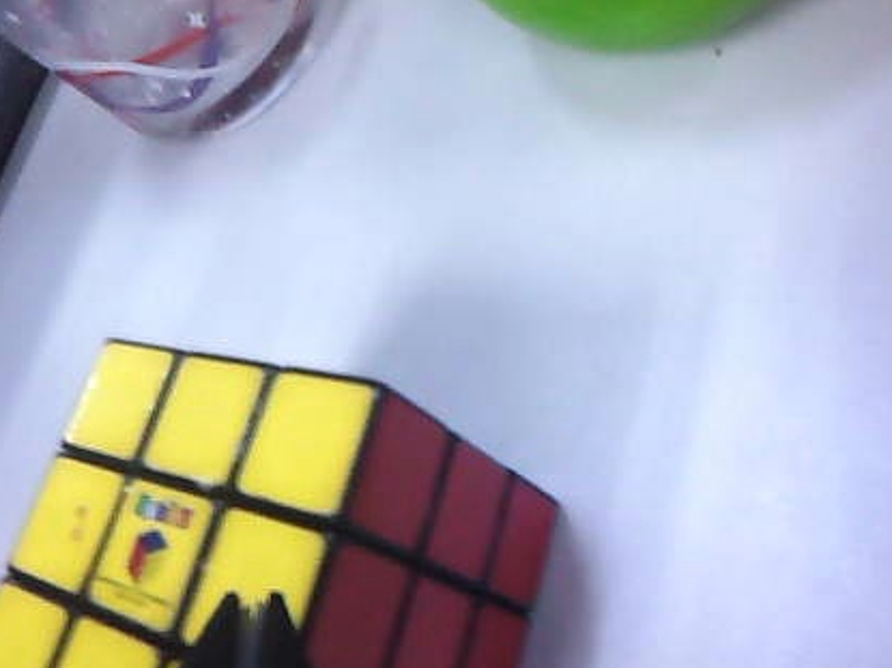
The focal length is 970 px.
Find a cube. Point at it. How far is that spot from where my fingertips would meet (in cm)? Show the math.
Where the fingertips would meet: pixel (252, 611), depth ≈ 9.6 cm
Cube: pixel (209, 475), depth ≈ 13.4 cm
Ahead = object depth - fingertip depth = 13.4 - 9.6 = 3.8 cm
Right of the fingertips ≈ -0.9 cm
Down from the fingertips ≈ -0.4 cm
Total distance = √(ahead² + right² + down²) = √(3.8² + (-0.9)² + (-0.4)²) = 3.9 cm
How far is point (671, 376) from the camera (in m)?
0.166
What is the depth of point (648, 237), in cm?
18.1
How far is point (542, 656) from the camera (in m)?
0.156
